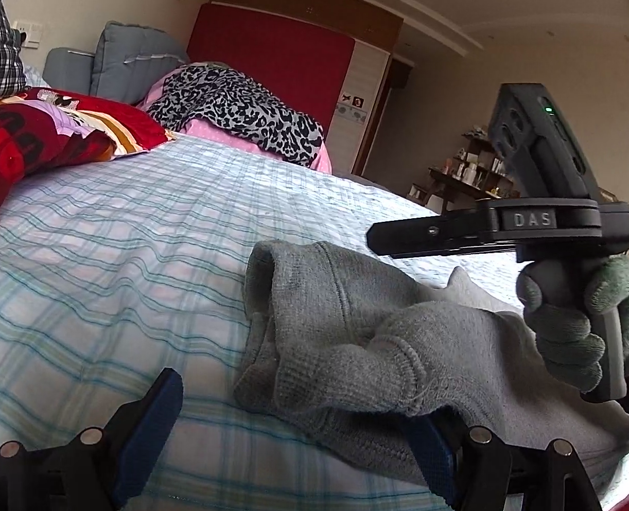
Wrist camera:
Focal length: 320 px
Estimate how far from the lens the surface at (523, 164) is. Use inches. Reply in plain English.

Measured from the camera, the surface at (523, 164) is 6.9 in away.

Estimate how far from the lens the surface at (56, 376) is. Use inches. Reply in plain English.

Measured from the camera, the surface at (56, 376) is 3.2 in away.

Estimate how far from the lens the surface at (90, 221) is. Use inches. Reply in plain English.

Measured from the camera, the surface at (90, 221) is 8.9 in away.

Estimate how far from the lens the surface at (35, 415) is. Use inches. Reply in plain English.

Measured from the camera, the surface at (35, 415) is 2.6 in away.

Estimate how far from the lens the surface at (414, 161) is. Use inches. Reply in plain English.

Measured from the camera, the surface at (414, 161) is 174.6 in away.

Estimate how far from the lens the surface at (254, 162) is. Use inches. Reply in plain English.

Measured from the camera, the surface at (254, 162) is 27.0 in away.

